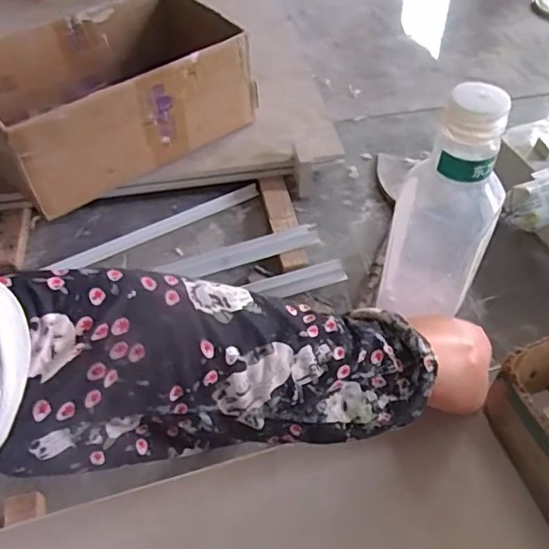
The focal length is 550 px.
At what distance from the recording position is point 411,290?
514mm

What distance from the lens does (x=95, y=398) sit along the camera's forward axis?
0.850 feet

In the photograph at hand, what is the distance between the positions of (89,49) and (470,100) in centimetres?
48.4

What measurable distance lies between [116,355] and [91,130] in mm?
369

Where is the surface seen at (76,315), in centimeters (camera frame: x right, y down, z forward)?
(-9.0, 2.0, 25.6)

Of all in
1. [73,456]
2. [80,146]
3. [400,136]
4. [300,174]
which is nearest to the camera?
[73,456]

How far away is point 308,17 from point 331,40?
12.7cm

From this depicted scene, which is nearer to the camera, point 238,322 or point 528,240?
point 238,322

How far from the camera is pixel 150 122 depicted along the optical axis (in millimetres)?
608

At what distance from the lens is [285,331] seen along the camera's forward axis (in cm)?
30.5

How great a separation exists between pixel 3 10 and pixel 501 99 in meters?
0.890

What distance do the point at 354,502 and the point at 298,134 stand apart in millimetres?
460

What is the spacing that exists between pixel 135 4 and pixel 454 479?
2.081 ft

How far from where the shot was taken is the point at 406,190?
0.451 meters

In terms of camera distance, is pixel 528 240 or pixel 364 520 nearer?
pixel 364 520

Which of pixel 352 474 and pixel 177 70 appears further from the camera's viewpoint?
pixel 177 70

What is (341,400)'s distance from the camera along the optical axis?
1.066 feet

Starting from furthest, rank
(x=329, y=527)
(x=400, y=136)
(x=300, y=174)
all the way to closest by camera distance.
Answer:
(x=400, y=136), (x=300, y=174), (x=329, y=527)

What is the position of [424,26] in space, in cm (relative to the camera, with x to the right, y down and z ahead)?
(30.0, -48.9, 110.8)

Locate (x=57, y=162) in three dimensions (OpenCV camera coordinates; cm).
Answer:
(-21.0, -10.7, 56.0)

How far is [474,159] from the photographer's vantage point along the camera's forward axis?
1.230 ft

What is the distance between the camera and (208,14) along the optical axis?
0.665m

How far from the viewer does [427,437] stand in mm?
418
